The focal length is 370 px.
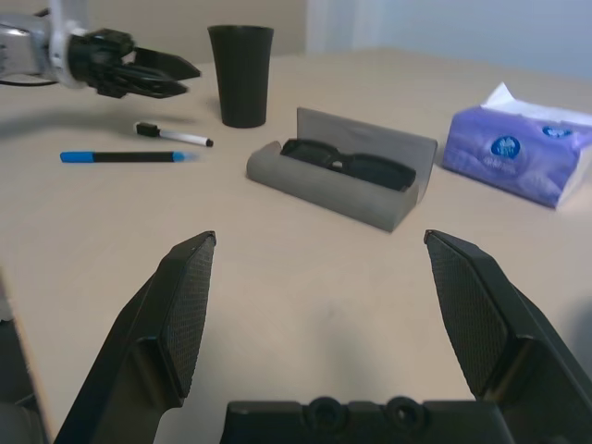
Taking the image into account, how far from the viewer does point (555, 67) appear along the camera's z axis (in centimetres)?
94.2

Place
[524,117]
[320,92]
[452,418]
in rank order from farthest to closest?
[320,92]
[524,117]
[452,418]

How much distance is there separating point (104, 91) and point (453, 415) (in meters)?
0.460

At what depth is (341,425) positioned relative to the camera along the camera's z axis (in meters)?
0.061

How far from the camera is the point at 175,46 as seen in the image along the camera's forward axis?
0.952 meters

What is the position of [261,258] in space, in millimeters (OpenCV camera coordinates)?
(-23, 28, 281)

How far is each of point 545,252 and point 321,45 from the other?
110.8 cm

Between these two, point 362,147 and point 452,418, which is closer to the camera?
point 452,418

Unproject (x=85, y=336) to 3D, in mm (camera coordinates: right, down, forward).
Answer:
(-124, 69, 217)

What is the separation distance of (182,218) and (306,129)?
18.0 centimetres

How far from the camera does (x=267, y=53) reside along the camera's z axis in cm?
46.6

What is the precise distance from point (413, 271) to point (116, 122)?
44.1cm

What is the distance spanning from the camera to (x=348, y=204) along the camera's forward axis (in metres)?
0.321

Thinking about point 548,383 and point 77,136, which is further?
point 77,136

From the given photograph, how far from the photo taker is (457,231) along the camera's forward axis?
0.319m

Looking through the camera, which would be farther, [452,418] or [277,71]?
[277,71]

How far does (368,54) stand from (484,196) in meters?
0.839

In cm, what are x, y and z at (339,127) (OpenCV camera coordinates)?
(5.1, -10.1, 38.8)

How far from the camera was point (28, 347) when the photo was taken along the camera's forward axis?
8.23 inches

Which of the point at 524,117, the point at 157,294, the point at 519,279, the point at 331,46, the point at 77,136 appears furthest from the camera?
the point at 331,46

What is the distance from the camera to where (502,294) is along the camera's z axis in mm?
88

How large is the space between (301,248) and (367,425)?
0.232m

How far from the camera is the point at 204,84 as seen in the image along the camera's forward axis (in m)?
0.697
